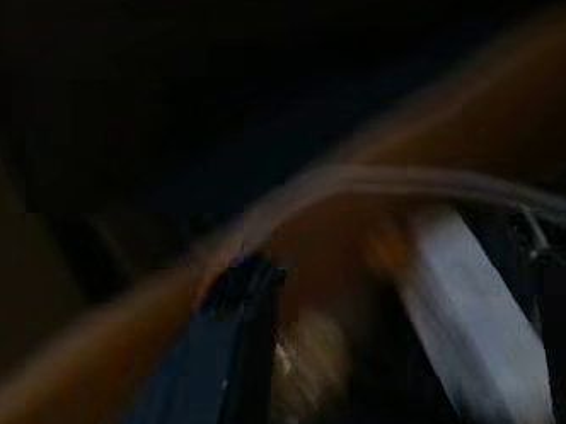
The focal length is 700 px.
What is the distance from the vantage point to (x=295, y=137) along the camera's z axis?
0.359 m

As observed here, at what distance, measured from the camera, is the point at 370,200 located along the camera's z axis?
339mm

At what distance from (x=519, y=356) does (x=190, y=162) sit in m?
0.189

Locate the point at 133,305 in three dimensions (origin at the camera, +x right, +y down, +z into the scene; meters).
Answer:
(-0.063, 0.040, 0.308)

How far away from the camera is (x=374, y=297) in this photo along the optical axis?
1.185 feet

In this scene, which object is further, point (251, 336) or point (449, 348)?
point (449, 348)

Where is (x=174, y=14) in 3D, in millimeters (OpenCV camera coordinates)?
(-51, -95, 337)

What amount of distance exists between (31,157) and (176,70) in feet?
0.267

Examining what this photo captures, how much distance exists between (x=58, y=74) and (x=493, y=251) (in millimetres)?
226

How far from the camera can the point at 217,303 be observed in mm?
91

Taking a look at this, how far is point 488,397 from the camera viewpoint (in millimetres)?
295

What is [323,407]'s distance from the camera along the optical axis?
29.2cm

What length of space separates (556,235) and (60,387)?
239mm

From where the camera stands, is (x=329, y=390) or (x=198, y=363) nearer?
(x=198, y=363)

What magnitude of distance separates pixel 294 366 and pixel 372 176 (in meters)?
0.100

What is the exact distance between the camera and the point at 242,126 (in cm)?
37.3

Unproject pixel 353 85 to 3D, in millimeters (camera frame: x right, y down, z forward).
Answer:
(38, -67, 368)

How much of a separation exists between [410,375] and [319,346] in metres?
0.047

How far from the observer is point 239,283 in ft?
0.316

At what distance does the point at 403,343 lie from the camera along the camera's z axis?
1.145ft
